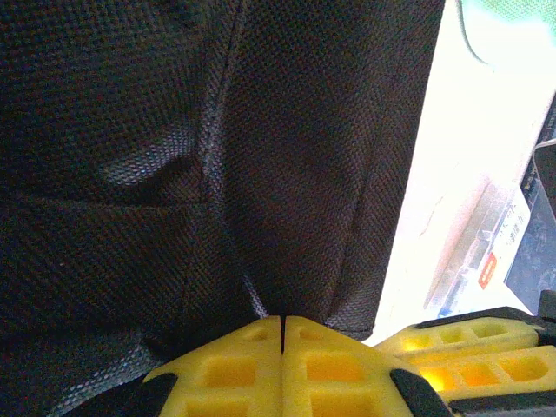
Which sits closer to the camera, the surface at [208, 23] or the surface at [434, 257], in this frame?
The surface at [208, 23] is closer.
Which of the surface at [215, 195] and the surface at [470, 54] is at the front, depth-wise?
The surface at [215, 195] is nearer the lens.
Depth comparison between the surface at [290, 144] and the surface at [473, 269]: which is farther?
My answer is the surface at [473, 269].
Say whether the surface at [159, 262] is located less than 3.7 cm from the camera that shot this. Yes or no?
No.
